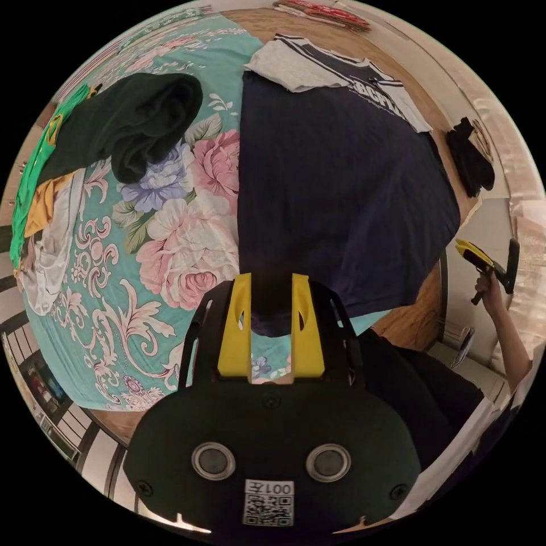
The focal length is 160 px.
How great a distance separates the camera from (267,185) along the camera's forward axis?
0.553ft

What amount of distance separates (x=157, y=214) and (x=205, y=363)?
7.01 inches

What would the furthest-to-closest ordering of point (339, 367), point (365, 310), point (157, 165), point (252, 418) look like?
point (365, 310)
point (157, 165)
point (339, 367)
point (252, 418)

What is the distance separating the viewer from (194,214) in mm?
157

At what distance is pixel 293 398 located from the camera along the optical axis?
0.047 m

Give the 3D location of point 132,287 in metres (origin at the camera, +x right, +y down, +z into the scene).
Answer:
(-0.183, 0.012, 0.156)

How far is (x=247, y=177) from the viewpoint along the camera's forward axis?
160 mm

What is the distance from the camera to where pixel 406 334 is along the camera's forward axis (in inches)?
39.11

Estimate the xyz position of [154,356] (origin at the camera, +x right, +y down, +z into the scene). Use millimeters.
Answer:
(-169, 109, 169)

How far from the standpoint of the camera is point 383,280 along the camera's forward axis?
8.15 inches

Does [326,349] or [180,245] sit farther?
[180,245]

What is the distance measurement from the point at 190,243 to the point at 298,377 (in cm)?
16.5

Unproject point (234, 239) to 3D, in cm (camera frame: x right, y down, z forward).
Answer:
(-4.4, -4.1, 16.5)

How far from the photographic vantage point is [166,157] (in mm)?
136

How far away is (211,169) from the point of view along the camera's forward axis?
151 mm

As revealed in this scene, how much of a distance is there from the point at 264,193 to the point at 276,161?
4.8 centimetres

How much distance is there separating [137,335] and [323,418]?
0.241 metres

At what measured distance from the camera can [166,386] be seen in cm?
17.6

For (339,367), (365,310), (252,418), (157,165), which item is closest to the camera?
(252,418)

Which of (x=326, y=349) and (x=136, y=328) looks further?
(x=136, y=328)

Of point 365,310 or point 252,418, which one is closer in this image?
point 252,418

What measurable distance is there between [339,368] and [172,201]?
0.215m

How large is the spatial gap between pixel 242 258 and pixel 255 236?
29 millimetres
